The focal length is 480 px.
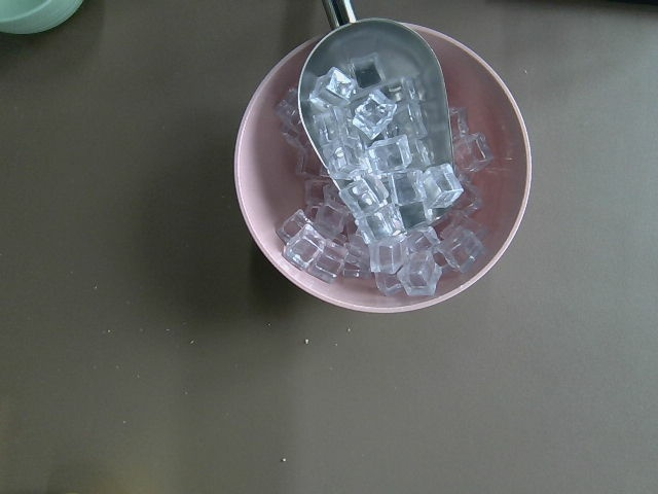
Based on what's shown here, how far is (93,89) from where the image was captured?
16.92 inches

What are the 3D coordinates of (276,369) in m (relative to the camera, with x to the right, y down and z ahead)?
(-0.046, 0.106, 0.404)

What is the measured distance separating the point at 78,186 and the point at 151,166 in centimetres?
6.7

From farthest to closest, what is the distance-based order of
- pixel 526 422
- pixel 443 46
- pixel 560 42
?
1. pixel 560 42
2. pixel 526 422
3. pixel 443 46

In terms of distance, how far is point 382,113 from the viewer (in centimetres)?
32.2

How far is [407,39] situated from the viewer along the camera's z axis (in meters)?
0.312

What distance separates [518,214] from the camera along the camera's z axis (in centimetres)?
31.3

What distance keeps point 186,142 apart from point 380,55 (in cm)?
19.4

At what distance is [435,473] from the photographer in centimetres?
39.3

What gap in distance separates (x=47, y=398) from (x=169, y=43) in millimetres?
330

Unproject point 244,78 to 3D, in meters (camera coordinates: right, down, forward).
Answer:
(-0.077, -0.150, 0.427)

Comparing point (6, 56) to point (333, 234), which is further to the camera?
point (6, 56)

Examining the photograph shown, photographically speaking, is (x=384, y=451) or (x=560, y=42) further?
(x=560, y=42)

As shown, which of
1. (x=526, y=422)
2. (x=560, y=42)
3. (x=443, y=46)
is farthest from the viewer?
(x=560, y=42)

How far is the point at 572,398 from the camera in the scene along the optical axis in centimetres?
39.6

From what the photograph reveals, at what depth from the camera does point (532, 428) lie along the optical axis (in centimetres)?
39.4

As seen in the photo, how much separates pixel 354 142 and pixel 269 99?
69mm

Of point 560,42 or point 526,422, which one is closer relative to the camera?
point 526,422

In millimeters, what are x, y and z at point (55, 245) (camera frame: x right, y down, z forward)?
(-242, 0, 418)

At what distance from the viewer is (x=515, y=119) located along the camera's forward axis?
32.4cm

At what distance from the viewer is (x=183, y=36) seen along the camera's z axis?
0.432 m

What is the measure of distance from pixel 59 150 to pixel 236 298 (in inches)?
8.24

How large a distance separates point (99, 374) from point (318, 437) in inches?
7.67
